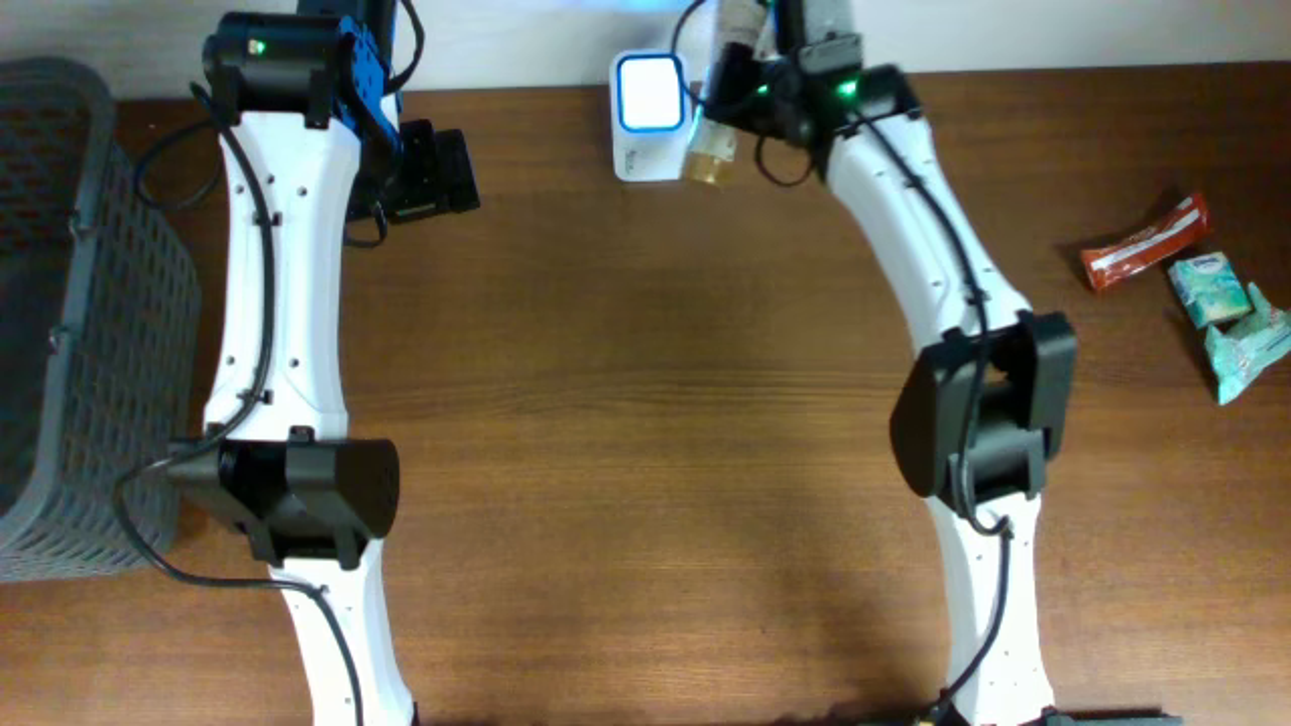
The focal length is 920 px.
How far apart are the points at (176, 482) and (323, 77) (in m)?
0.231
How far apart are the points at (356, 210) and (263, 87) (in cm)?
17.9
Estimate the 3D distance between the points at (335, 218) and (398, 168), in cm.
13.3
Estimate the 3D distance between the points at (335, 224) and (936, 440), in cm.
37.9
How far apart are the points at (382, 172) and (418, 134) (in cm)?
7.2
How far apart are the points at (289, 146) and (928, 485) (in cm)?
43.4
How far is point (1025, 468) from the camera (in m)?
0.594
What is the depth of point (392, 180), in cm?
64.8
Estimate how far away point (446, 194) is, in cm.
67.8
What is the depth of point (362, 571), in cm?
58.0
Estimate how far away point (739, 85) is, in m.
0.804
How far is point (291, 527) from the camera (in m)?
0.553
